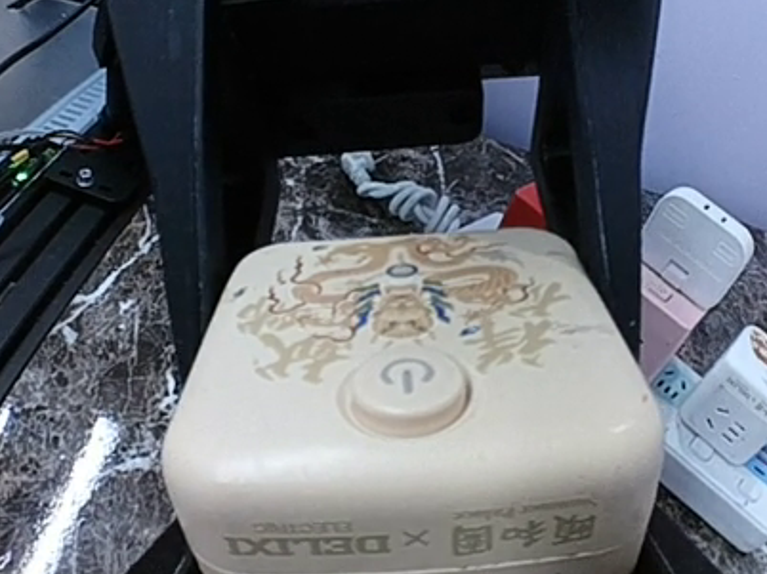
Is the white power strip @ <745, 500> to the gripper's left or to its right?
1) right
2) left
Answer:
1
